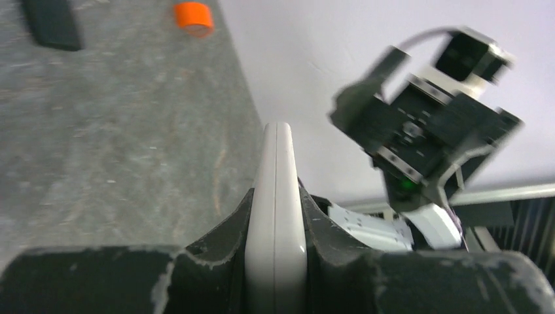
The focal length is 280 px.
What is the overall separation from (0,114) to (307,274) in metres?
0.233

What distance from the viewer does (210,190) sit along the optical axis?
435 millimetres

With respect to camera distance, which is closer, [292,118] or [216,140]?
[216,140]

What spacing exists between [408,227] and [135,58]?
54.9 centimetres

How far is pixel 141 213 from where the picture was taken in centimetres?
29.2

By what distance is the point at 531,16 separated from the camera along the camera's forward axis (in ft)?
1.855

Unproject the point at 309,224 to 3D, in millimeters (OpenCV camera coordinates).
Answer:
(9, 22, 94)

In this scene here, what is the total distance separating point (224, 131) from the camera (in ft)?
1.687

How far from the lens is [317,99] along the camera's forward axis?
2.366ft

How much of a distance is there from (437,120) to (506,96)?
55.6cm

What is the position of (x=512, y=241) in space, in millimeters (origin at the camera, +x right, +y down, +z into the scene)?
(3049, 1108, 3696)

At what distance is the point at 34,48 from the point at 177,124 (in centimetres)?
17.5

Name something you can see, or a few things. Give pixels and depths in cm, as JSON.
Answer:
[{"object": "remote control", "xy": [53, 23], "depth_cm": 22.4}]

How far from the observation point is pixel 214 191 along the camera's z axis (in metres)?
0.446

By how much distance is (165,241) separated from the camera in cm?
32.0

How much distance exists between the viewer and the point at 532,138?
0.704 m

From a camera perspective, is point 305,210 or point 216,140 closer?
point 305,210

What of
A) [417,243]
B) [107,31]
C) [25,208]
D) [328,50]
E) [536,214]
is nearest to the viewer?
[25,208]
